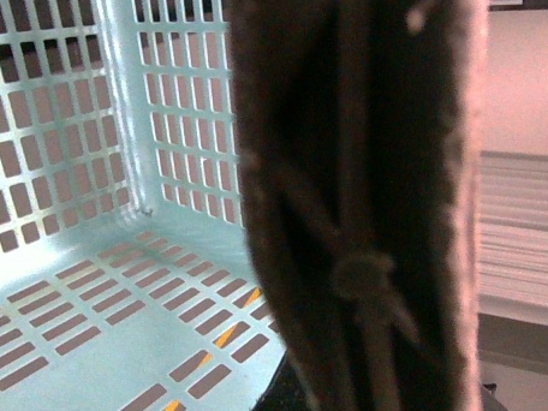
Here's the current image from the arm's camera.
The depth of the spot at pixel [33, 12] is 11 inches.
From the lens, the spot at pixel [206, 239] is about 13 inches away.
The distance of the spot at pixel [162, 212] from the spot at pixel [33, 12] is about 6 inches.
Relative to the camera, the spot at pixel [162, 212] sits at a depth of 14 inches.
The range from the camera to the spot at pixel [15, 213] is 12 inches.
